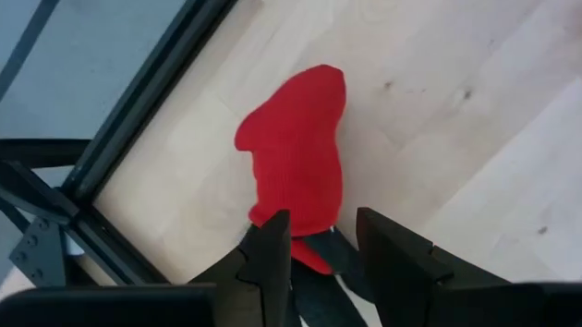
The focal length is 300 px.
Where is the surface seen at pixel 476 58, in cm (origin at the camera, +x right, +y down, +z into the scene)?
(11.8, -6.7, 18.9)

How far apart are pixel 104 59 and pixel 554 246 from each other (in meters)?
1.197

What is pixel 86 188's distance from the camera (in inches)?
9.25

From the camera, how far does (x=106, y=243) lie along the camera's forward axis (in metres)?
0.234

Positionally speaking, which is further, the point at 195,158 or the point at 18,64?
the point at 18,64

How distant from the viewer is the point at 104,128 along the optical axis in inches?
8.80

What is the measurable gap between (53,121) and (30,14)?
38.0cm

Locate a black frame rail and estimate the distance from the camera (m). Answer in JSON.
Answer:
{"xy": [134, 117], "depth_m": 0.222}

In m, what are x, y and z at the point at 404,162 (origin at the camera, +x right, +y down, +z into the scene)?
(0.077, -0.001, 0.202)

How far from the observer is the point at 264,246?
0.244 ft

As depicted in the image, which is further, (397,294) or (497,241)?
(497,241)

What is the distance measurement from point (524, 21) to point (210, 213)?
9.75 inches

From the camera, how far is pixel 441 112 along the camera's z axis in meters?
0.195

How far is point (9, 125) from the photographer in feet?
3.679

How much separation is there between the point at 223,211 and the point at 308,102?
0.389ft

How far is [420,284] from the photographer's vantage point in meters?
0.062

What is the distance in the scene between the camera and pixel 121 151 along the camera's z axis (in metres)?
0.237

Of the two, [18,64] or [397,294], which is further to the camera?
[18,64]
